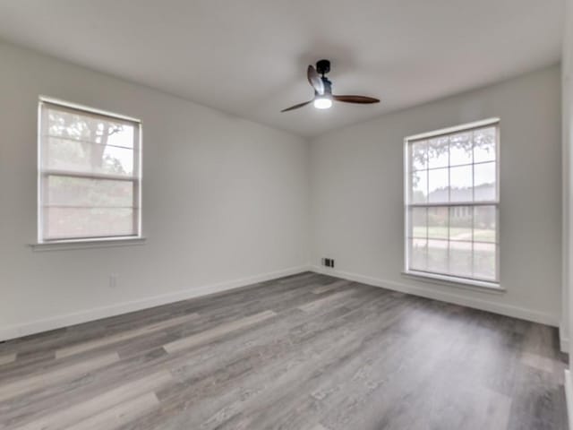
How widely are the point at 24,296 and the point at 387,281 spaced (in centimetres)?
436

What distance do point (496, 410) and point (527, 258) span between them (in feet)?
6.63

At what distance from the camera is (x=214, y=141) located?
3.88 metres

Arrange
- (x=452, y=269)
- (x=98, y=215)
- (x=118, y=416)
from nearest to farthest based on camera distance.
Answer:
(x=118, y=416) → (x=98, y=215) → (x=452, y=269)

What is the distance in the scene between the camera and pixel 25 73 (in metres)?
2.49

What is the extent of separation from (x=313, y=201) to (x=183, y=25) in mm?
3589

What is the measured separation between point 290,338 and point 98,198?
258 cm

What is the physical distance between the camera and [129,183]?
10.4 feet

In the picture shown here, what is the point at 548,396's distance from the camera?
168 centimetres

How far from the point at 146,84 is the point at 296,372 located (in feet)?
11.4

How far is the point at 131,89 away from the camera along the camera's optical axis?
3.10 metres

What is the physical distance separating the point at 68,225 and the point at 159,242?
3.04 feet

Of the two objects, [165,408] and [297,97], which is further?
[297,97]

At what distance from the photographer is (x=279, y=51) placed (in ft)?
8.13

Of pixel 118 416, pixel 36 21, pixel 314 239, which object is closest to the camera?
pixel 118 416

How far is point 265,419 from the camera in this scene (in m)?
1.51

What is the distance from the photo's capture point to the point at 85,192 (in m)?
2.86

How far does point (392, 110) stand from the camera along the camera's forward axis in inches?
153

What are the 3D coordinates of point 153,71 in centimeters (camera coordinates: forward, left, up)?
(285, 144, 156)

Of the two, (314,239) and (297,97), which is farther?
(314,239)

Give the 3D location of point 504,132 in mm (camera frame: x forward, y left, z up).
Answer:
(2998, -2487, 945)

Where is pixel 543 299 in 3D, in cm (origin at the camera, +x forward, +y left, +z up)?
(278, -271, -90)

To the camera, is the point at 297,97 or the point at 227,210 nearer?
the point at 297,97
